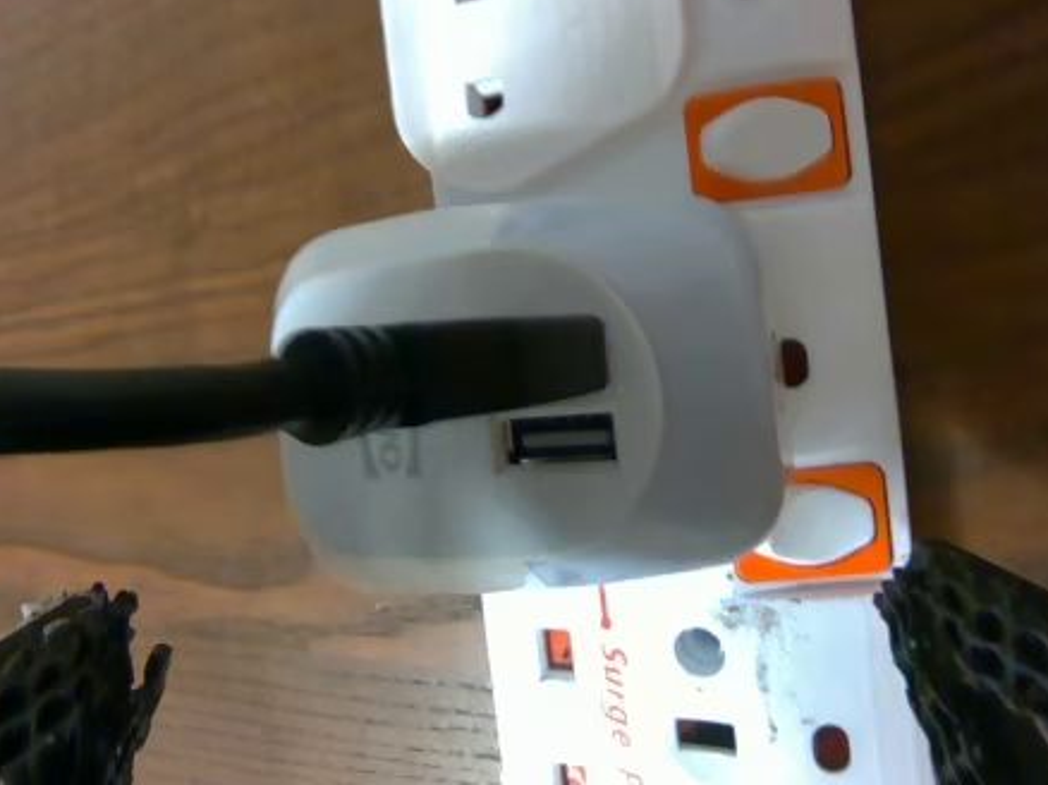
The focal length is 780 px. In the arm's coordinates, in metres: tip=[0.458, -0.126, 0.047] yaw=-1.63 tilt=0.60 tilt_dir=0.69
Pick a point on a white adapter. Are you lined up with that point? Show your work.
White adapter: pixel (604, 487)
Where the gripper would land, going straight down: (562, 572)
Offset right in the image: about 0.017 m
Offset up in the image: about 0.020 m
Image right, in the arm's axes = (cos(yaw), sin(yaw)) = (cos(-1.63), sin(-1.63)) = (-0.059, -0.998)
Image up, in the arm's axes = (-sin(yaw), cos(yaw)) = (0.998, -0.059)
Move = offset right * image right + offset up * image up = 0.017 * (-0.059, -0.998) + 0.020 * (0.998, -0.059) = (0.019, -0.018) m
Goal = tip + move = (0.458, -0.126) + (0.019, -0.018) = (0.477, -0.144) m
Distance to move = sqrt(0.019^2 + (-0.018)^2) = 0.026 m
Lined up (within 0.02 m)? 0.026 >= 0.02, so no
